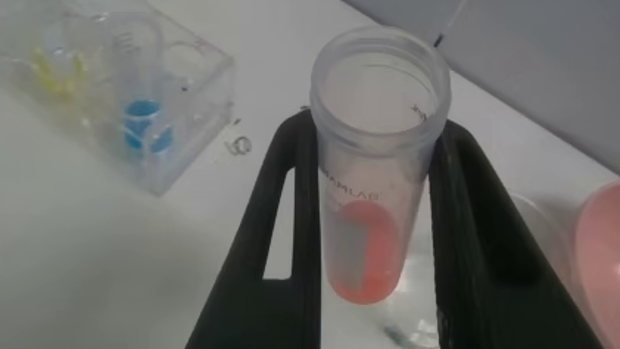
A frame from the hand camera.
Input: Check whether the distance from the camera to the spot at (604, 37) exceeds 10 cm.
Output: Yep.
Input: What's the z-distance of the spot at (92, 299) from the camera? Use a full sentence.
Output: The spot at (92, 299) has a depth from the camera of 29.7 cm.
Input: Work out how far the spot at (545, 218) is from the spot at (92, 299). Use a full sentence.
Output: In the real scene, the spot at (545, 218) and the spot at (92, 299) are separated by 34.3 cm, point to point.
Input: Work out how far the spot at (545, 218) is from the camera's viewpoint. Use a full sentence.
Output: The distance between the camera and the spot at (545, 218) comes out to 39.1 cm.
